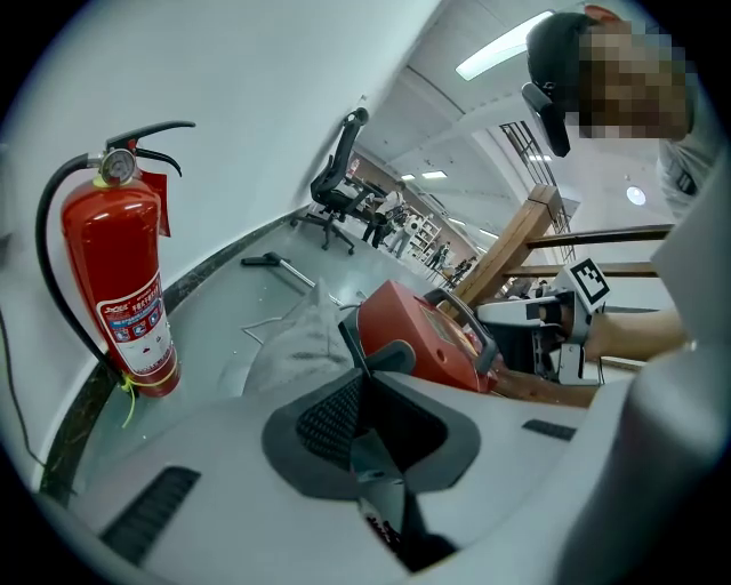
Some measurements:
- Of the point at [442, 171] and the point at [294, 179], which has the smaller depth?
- The point at [294, 179].
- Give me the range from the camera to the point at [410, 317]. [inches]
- 6.5 in.
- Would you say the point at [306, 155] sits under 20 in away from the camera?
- No.
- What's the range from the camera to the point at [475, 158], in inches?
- 100.2 in.
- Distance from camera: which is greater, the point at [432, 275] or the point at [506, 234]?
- The point at [432, 275].
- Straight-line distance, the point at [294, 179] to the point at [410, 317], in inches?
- 48.2 in.
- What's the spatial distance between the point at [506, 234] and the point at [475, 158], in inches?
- 123.1 in.
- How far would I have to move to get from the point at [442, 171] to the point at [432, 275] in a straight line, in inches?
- 113.4 in.
